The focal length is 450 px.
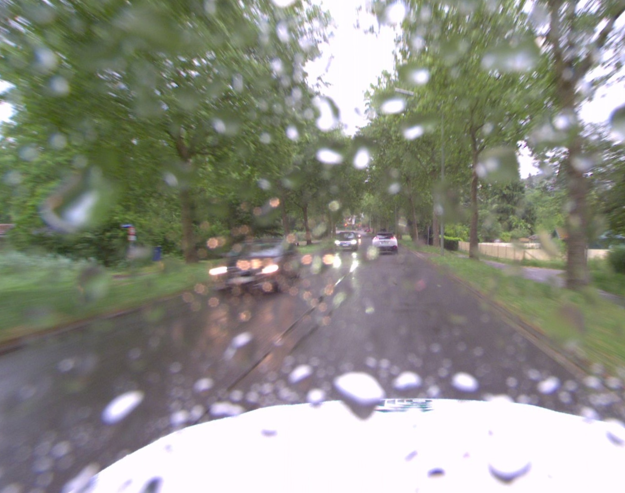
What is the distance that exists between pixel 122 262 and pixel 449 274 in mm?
26830

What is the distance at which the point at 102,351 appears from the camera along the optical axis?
263 inches

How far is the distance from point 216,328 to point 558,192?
15.9 m

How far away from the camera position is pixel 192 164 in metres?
26.6

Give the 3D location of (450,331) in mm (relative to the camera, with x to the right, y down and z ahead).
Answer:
(2168, 1301, 6694)

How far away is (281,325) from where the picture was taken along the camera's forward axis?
7588 mm

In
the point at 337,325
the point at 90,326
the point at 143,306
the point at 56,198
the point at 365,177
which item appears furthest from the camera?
the point at 365,177

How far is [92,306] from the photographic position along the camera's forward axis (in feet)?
31.5

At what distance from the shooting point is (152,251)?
36.1 meters

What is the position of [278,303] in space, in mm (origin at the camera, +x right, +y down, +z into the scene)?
(-656, 1234, 10297)

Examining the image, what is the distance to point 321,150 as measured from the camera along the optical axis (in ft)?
127

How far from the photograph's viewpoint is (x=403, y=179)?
183ft

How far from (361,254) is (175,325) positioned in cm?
2272

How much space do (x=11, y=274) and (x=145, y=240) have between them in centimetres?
1113

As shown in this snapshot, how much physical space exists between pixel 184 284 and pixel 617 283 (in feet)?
63.2

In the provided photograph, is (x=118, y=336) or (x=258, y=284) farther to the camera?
(x=258, y=284)

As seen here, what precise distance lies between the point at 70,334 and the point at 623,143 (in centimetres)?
1623

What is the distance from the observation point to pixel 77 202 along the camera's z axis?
109 ft

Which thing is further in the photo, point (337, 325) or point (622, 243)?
point (622, 243)

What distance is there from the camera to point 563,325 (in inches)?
242

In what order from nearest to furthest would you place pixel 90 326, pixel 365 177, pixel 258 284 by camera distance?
pixel 90 326 → pixel 258 284 → pixel 365 177

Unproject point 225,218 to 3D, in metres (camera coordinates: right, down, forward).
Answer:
(-10.72, -3.65, 61.21)
